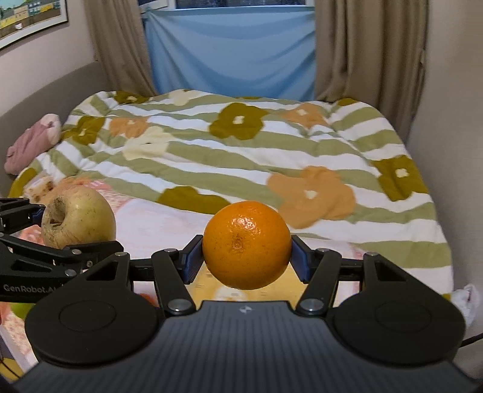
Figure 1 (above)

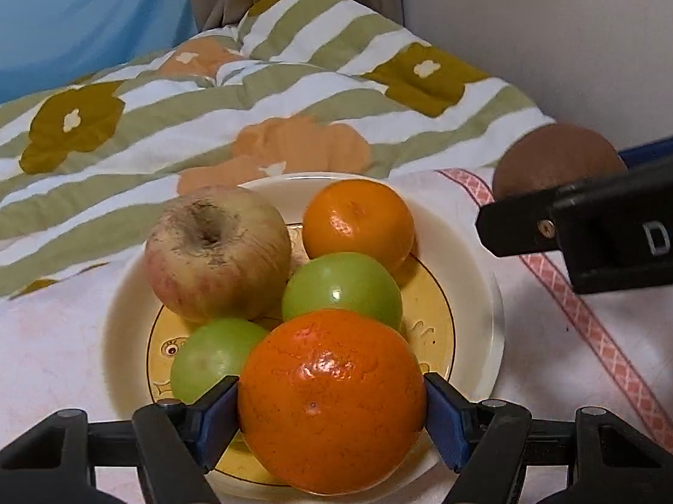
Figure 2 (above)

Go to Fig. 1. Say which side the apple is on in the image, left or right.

Left.

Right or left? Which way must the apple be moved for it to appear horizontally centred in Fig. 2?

Right.

